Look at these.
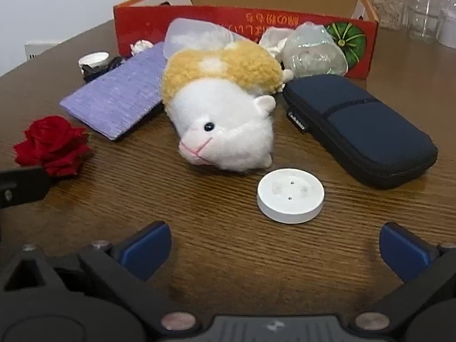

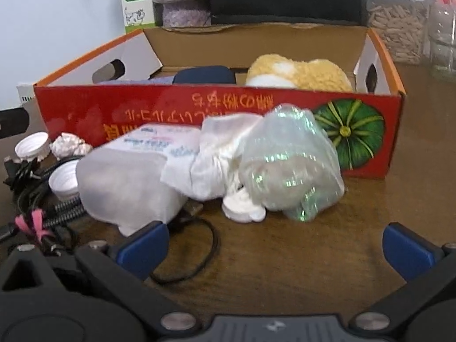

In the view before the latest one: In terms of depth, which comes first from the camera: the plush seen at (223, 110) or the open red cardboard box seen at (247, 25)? It looks like the plush is nearer.
